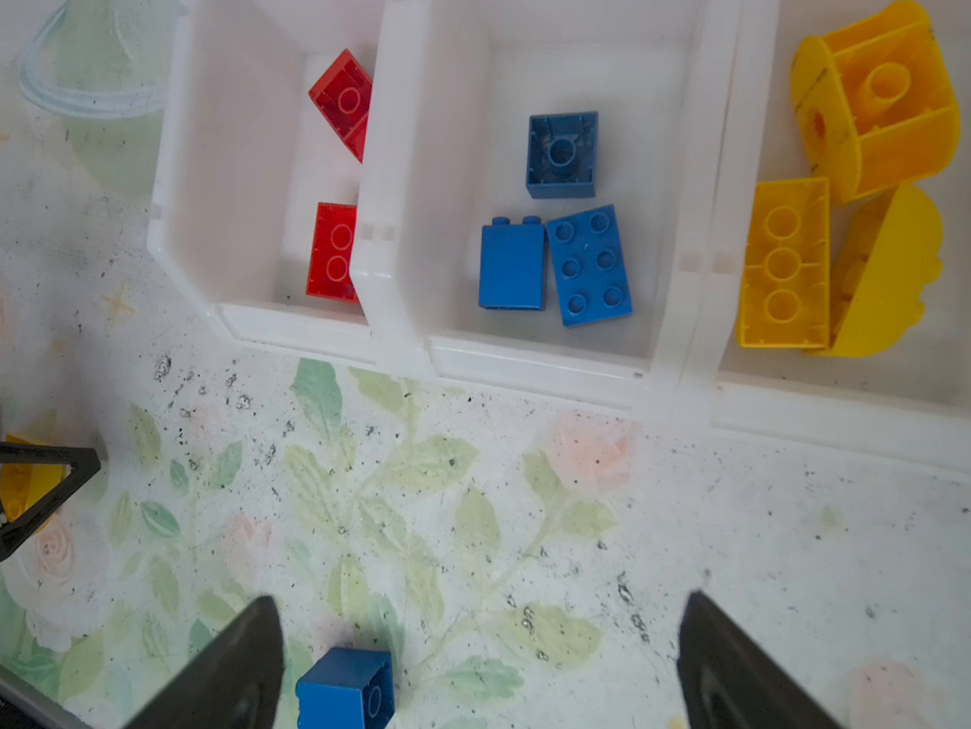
(1) Looking through the camera, which side of the square blue plastic brick at (347, 702) does the small blue brick at (561, 150) sit on, left or right?
a: left b: right
Solution: b: right
(2) In 'from the camera, the square blue plastic brick at (347, 702) is on the ___ of the small blue brick at (561, 150)', which option is correct, left or right?
a: right b: left
Solution: b: left
(3) Turn the image upside down: which of the small blue brick at (561, 150) or the square blue plastic brick at (347, 702) would now appear lower?
a: the square blue plastic brick b: the small blue brick
Solution: b: the small blue brick
